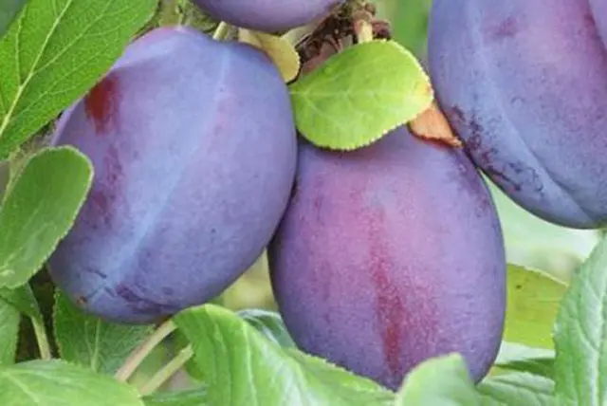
Need depth of the green leaf at x=360, y=96 from the camera. Give it in mm. Tell me briefly.
Roughly 350 mm from the viewpoint.
i need the depth for the dark green leaf at x=94, y=338
Give it in mm. Tell me briefly.
Roughly 382 mm from the viewpoint.
i need the depth for the purple plum at x=174, y=175
Give it in mm. Tell me briefly.
Approximately 334 mm.
In this picture, how far from the camera is the spot at x=185, y=224 (mm)? Tell me briefly.
The depth is 336 mm.
i need the depth for the plum stem at x=144, y=351
Give it in mm. Tell me briefly.
Looks like 378 mm.
Estimate the distance between the camera and the spot at x=275, y=9. Give it in mm. Tell me briefly.
Looks like 333 mm.
